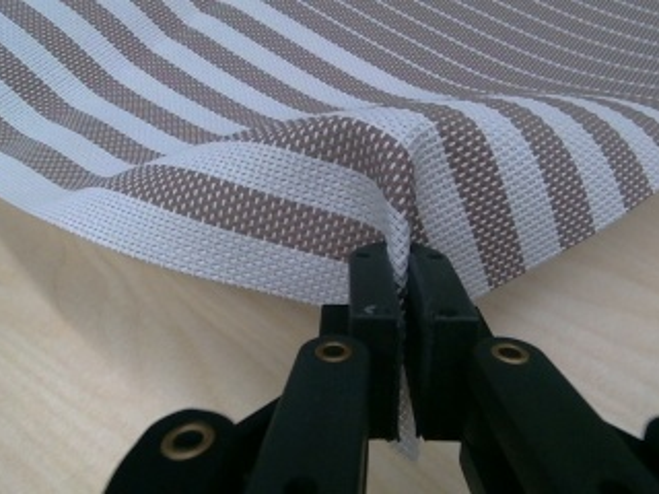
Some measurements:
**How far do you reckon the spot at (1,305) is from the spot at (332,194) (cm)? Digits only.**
13.0

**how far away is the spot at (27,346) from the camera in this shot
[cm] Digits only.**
15.8

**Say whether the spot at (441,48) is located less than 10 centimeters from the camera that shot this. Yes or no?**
no

